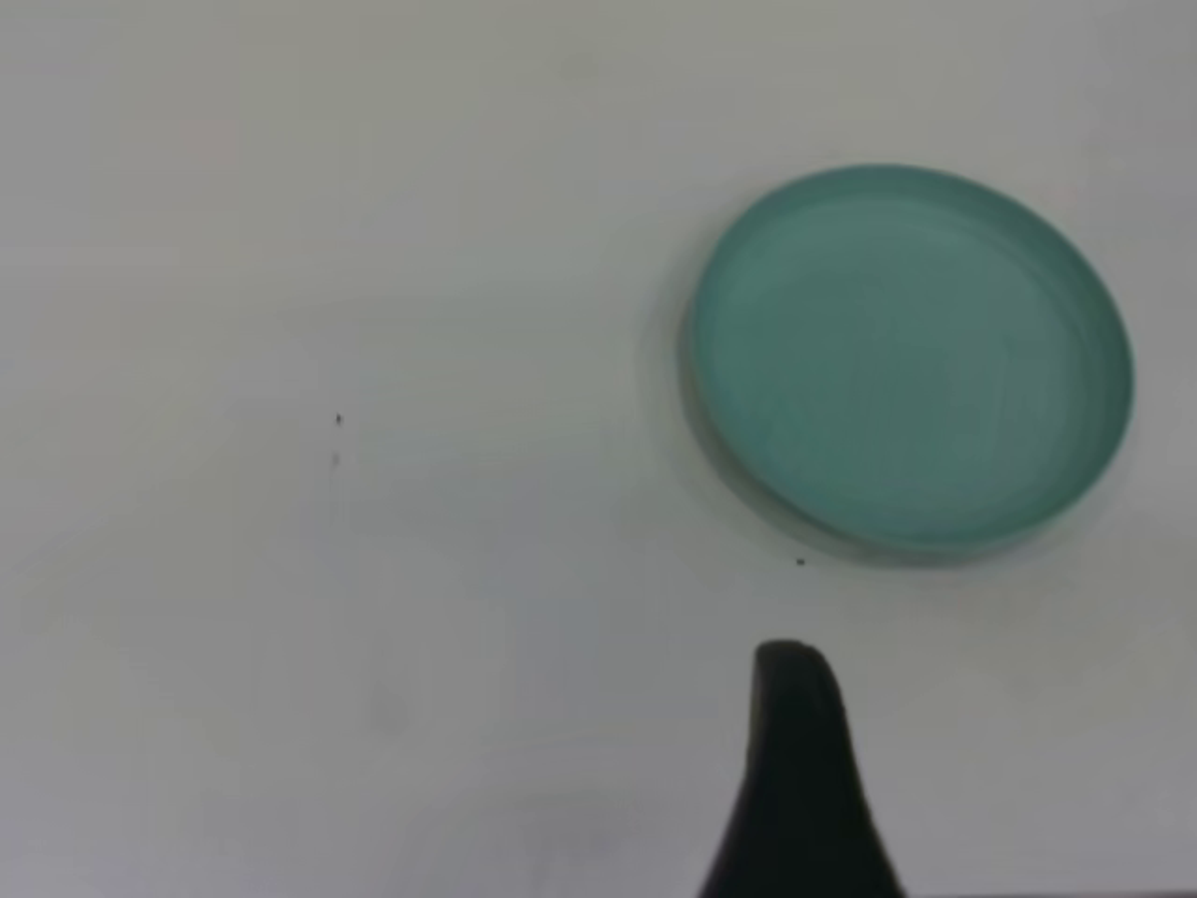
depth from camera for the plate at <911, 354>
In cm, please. It's about 53 cm away.
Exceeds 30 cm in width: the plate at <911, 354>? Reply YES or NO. NO.
